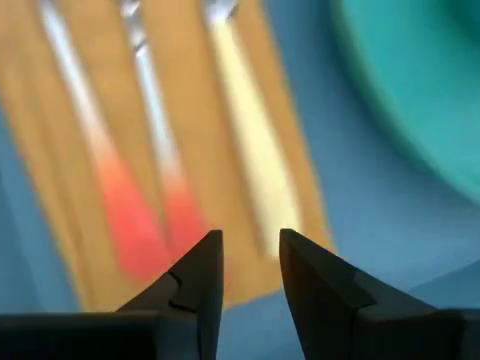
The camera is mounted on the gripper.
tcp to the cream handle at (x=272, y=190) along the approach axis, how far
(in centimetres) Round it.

5 cm forward.

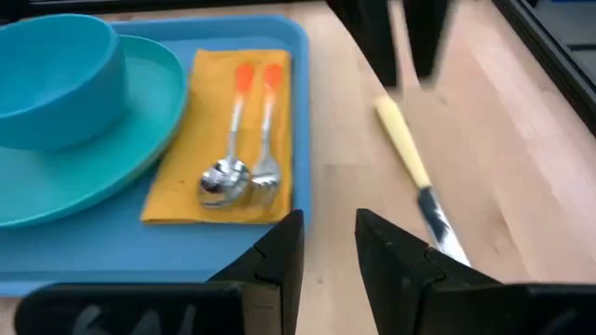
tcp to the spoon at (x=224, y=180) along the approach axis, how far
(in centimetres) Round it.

13 cm forward.

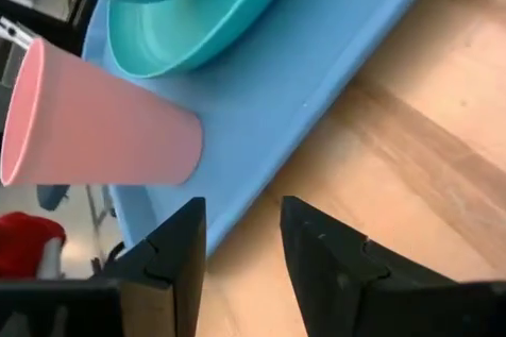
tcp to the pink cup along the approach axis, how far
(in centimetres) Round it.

7 cm forward.

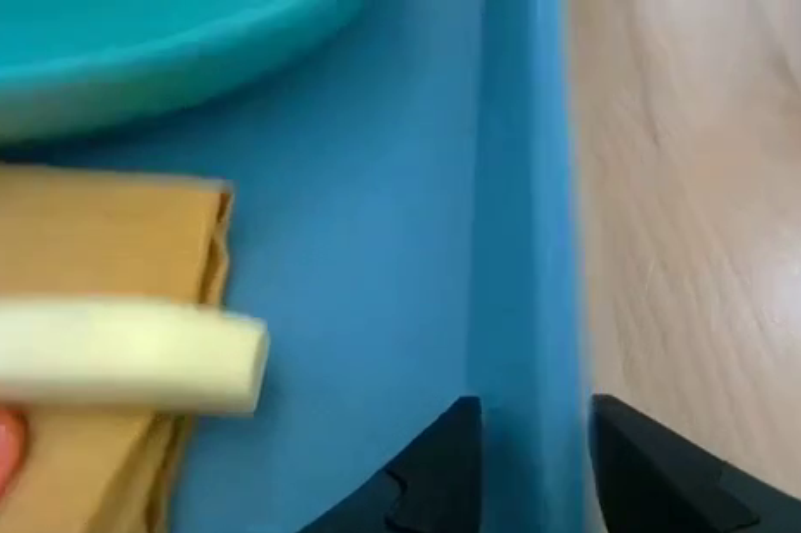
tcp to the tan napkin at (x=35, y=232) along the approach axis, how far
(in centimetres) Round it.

2 cm forward.

